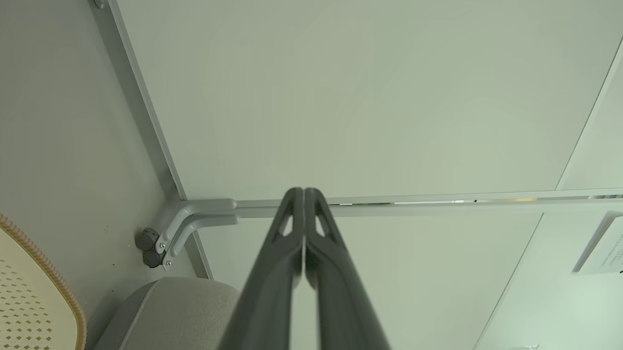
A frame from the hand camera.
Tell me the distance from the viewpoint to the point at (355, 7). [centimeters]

Approximately 65.5 cm.

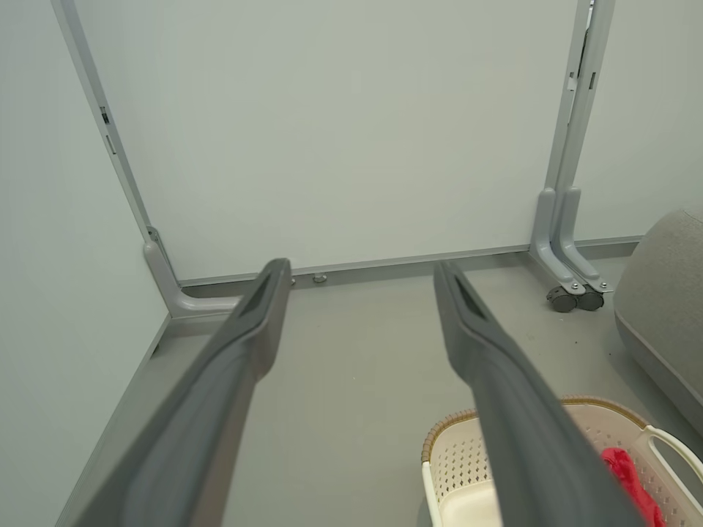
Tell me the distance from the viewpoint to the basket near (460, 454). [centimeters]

Approximately 49.4 cm.

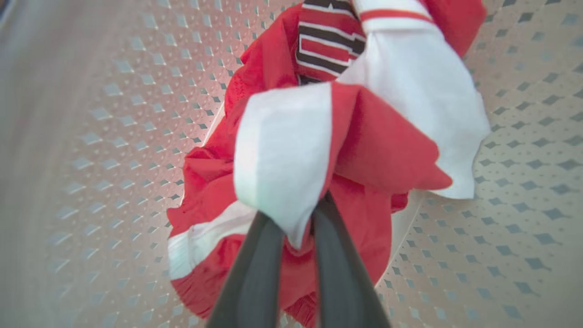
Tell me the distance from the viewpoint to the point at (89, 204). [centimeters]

Approximately 10.1 cm.

